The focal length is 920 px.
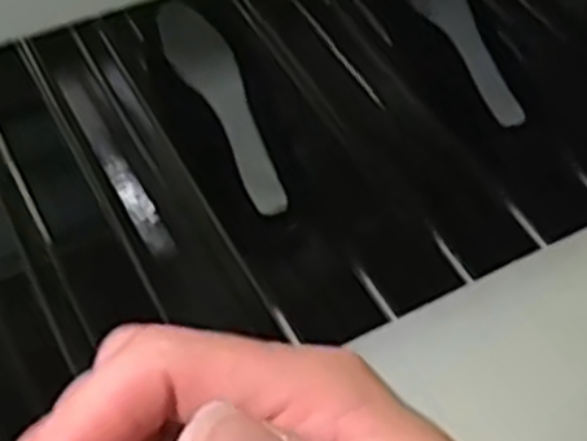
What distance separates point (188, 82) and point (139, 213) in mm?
328

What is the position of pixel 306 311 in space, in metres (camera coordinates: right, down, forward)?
(0.009, 0.061, 0.614)

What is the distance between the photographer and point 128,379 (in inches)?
8.34

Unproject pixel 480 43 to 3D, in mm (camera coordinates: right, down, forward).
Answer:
(143, -136, 694)

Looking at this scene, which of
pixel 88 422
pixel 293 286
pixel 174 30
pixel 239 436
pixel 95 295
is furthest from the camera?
pixel 95 295

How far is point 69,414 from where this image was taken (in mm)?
213

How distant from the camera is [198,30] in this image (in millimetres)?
693

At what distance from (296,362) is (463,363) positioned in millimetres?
356

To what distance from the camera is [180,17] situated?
696mm

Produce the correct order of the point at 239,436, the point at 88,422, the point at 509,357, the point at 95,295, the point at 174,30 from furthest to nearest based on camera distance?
the point at 95,295
the point at 174,30
the point at 509,357
the point at 88,422
the point at 239,436

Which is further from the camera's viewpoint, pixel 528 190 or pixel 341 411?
pixel 528 190

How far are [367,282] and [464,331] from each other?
83 mm

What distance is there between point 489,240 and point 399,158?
88mm

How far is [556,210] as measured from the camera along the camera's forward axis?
660 millimetres

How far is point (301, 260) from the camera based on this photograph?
628 millimetres

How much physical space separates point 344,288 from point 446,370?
0.325ft

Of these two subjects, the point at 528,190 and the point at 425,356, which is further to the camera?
the point at 528,190

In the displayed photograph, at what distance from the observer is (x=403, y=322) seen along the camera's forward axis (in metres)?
0.602

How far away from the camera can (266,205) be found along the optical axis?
62.8 centimetres

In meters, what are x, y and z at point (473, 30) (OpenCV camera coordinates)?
(0.139, -0.147, 0.701)

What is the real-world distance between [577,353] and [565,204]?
0.168 meters

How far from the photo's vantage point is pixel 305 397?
0.712ft
